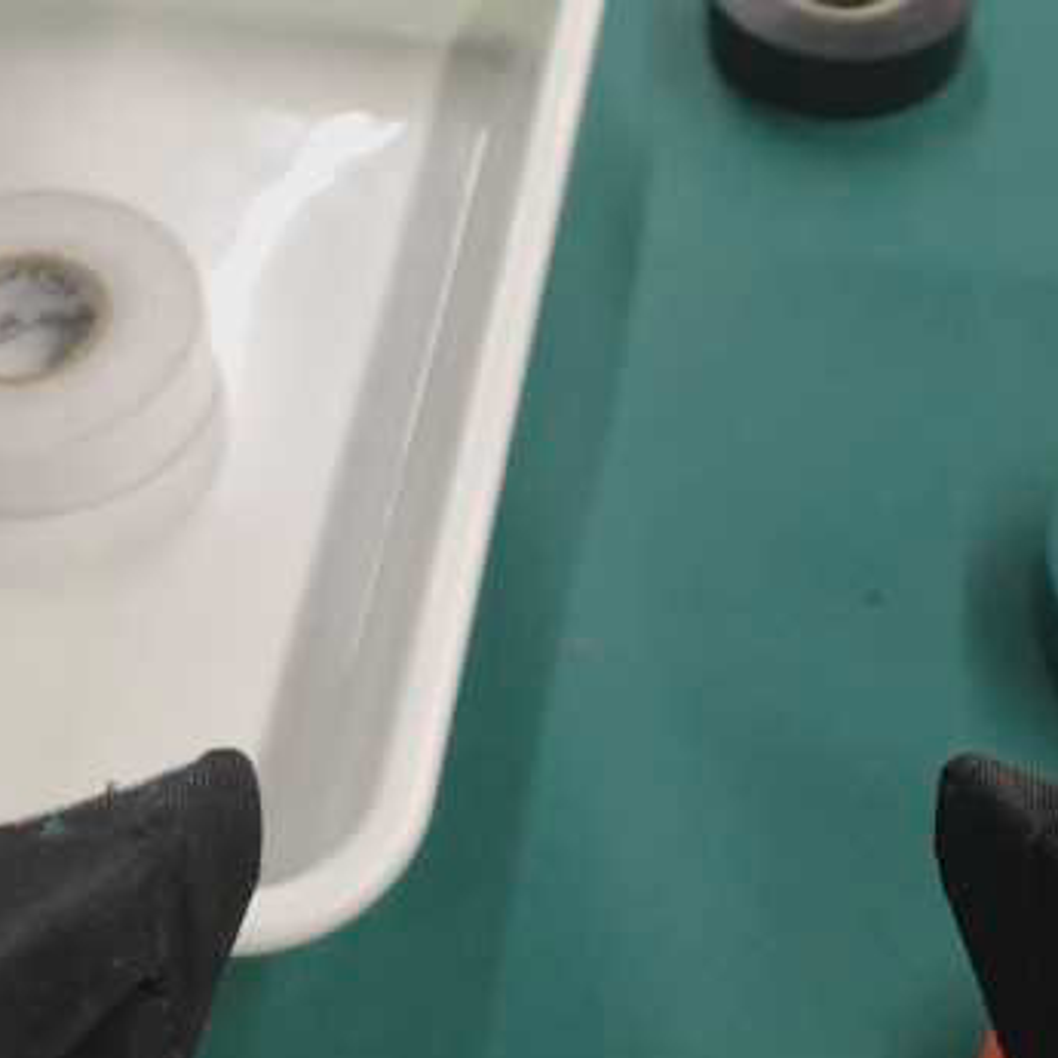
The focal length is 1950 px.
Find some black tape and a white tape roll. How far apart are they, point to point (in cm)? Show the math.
Black tape: at (832, 59), depth ≈ 46.4 cm
White tape roll: at (29, 360), depth ≈ 41.3 cm
Gap across the image ≈ 19.5 cm
Depth gap = 46.4 - 41.3 = 5.1 cm
Distance = √(gap across the image² + depth gap²) = √(19.5² + 5.1²) = 20.2 cm
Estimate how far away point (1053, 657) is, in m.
0.39
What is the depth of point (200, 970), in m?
0.15
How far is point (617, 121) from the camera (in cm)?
47.9
